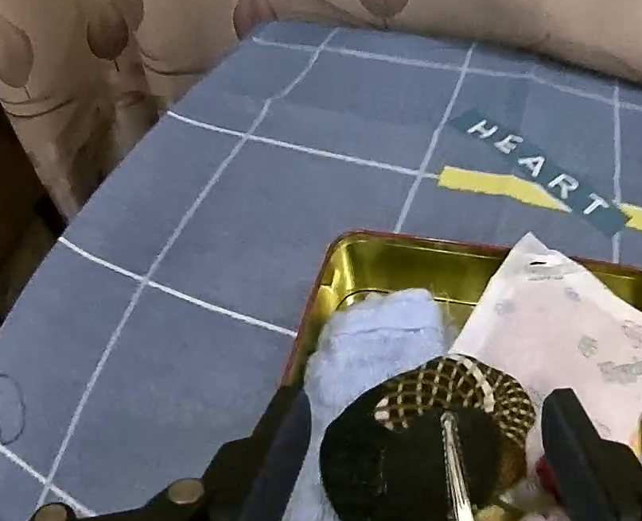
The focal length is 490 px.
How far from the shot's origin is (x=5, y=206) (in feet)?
2.200

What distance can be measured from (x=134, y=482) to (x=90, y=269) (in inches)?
5.03

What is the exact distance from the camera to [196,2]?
42.3 centimetres

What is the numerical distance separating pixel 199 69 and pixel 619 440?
497 millimetres

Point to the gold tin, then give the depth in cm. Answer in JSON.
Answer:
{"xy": [353, 264], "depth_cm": 20.7}

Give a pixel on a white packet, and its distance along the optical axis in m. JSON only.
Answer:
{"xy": [573, 336], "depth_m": 0.161}

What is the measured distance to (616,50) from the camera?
0.988 feet

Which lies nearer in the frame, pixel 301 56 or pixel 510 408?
pixel 510 408

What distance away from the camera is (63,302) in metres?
0.258

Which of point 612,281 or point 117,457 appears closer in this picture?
point 612,281

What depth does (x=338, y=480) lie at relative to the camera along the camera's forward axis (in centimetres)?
14.1

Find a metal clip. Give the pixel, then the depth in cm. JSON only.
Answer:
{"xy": [456, 482], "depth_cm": 13.2}

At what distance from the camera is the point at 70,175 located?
58.3 cm

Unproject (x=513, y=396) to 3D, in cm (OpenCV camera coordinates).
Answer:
(6.4, 4.7, 15.1)

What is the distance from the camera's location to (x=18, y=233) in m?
0.714

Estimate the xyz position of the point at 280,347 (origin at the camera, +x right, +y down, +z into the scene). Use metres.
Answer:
(-0.020, 0.042, 0.233)

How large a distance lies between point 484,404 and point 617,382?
2.25 inches

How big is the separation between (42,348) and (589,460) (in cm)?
26.9

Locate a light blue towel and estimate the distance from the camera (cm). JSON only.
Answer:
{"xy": [369, 351], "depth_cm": 18.2}

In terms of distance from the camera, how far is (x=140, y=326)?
9.83 inches
